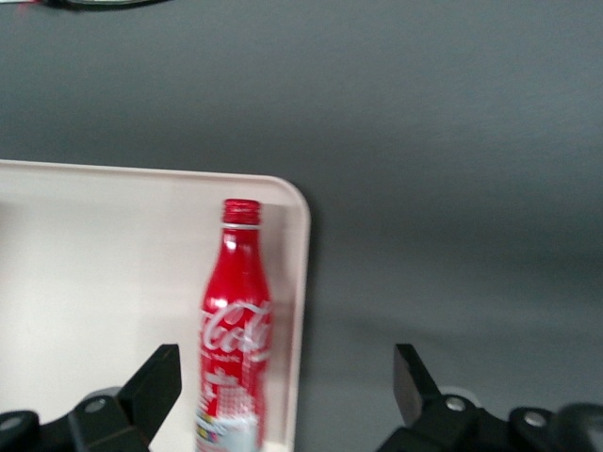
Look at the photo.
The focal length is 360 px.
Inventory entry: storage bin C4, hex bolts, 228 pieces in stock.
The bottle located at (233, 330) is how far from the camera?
The distance between the camera and the bottle located at (233, 330) comes out to 24.6 cm.
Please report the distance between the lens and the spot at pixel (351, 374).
The spot at pixel (351, 374) is at a depth of 28.9 cm.
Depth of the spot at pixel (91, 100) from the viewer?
Seen from the camera, the spot at pixel (91, 100) lies at a depth of 31.4 cm.
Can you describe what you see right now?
A red Coca-Cola bottle lies in a pale tray on a plain grey surface, with two black gripper fingers at the bottom of the view.
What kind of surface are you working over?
It is a plain, dark grey surface.
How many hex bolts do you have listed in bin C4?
228 pieces
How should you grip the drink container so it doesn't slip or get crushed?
Close the jaws gently but firmly around its middle and keep it upright when lifting.
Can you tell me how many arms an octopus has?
An octopus has eight arms.
